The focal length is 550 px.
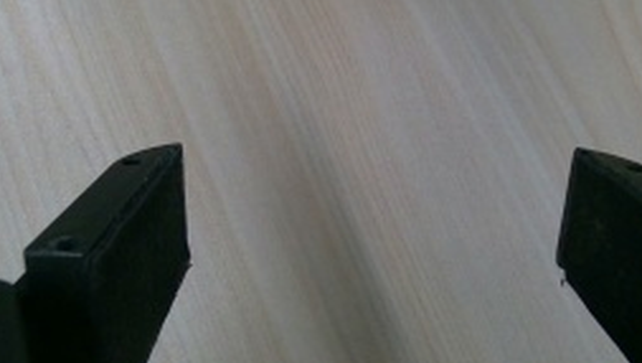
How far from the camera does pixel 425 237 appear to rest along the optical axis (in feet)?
0.58

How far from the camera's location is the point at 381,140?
7.02 inches

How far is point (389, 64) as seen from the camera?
0.18 metres

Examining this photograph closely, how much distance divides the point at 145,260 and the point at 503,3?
0.15m

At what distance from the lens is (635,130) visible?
184 millimetres

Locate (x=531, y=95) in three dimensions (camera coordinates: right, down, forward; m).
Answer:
(0.070, -0.029, 0.182)

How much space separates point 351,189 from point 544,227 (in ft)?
0.21

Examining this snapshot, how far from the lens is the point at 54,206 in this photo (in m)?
0.17

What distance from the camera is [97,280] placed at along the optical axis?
0.224 ft

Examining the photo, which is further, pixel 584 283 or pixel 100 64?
pixel 100 64

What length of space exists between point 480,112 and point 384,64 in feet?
0.12

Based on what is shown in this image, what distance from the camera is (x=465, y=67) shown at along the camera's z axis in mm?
181

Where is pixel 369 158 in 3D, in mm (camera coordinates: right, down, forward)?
(15, -8, 178)

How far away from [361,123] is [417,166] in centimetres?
2.3

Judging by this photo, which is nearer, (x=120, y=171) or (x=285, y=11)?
(x=120, y=171)

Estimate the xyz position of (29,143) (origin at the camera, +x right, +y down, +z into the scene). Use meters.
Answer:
(-0.091, -0.012, 0.171)

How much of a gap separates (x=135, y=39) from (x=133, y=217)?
0.11m

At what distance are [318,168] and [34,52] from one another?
98mm

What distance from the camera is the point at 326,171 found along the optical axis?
0.580 ft

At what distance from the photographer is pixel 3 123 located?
17.0 centimetres
